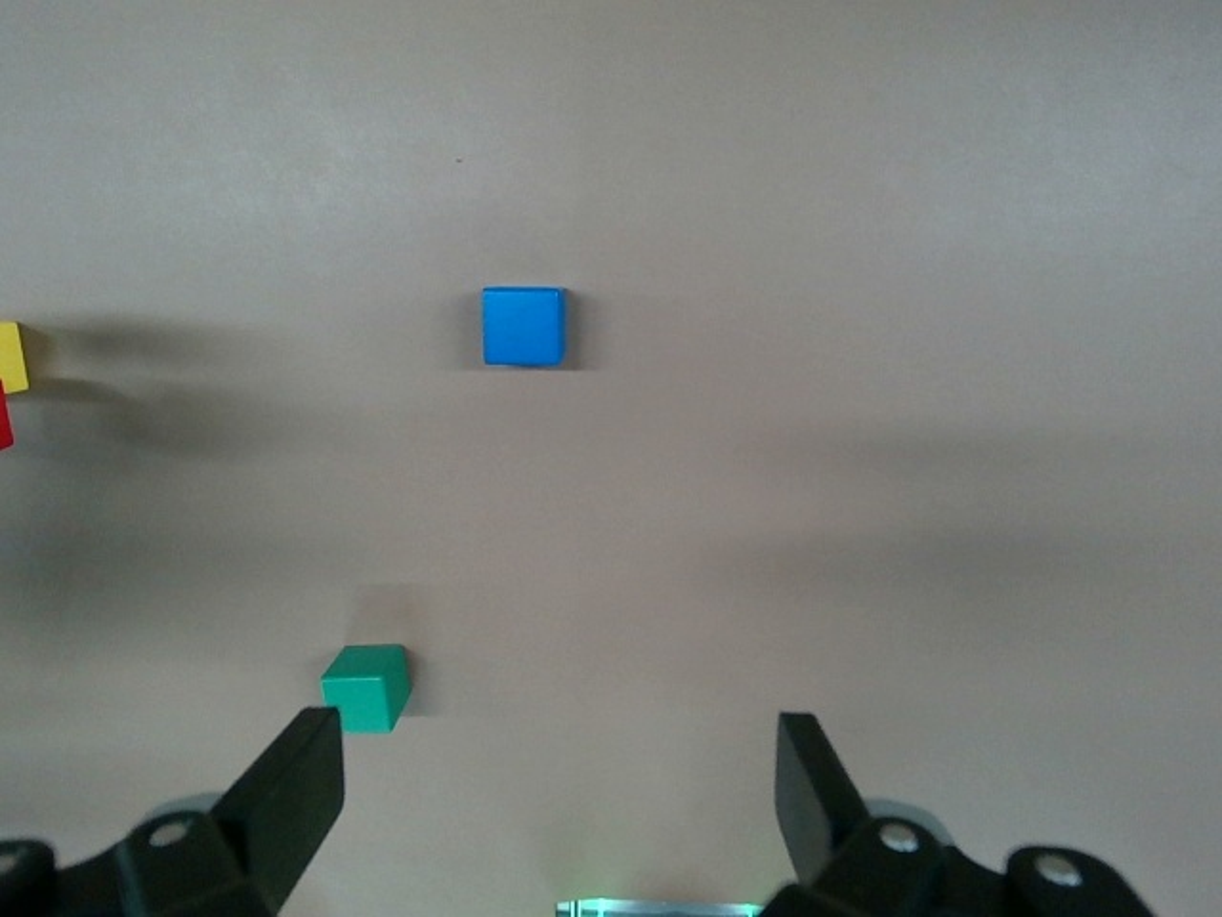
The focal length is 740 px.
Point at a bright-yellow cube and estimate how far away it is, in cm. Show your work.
Pixel: (14, 377)
Edge pixels: (14, 323), (14, 392)
Apparent size = 392 - 323 = 69 px
Real size ≈ 5.0 cm
Depth = focal length × real size / apparent size = 740 × 5.0 / 69 = 53.6 cm
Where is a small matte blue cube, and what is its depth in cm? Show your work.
Pixel: (524, 316)
Edge pixels: (484, 326), (564, 326)
Apparent size = 564 - 484 = 80 px
Real size ≈ 5.2 cm
Depth = focal length × real size / apparent size = 740 × 5.2 / 80 = 48.1 cm
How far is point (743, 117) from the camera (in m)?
0.49
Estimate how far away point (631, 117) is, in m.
0.49
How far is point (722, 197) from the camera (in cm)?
50.4
